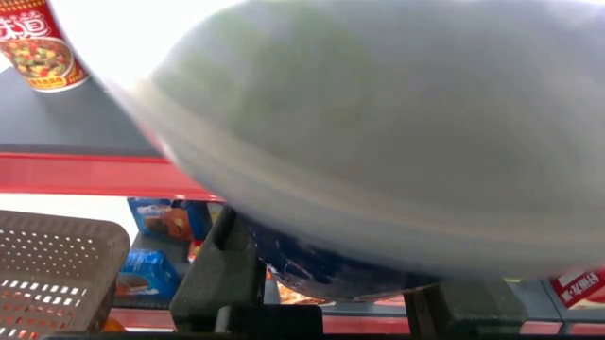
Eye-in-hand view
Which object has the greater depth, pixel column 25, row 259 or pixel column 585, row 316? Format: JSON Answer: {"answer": "pixel column 585, row 316"}
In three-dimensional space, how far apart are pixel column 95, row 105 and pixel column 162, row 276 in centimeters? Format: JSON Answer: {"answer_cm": 38}
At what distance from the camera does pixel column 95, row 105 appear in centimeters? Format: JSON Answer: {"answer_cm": 32}
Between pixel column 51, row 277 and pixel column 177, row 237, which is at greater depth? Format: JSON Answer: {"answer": "pixel column 177, row 237"}
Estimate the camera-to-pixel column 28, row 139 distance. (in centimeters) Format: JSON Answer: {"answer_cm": 29}
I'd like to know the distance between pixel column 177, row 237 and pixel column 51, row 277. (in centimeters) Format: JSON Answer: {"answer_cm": 35}
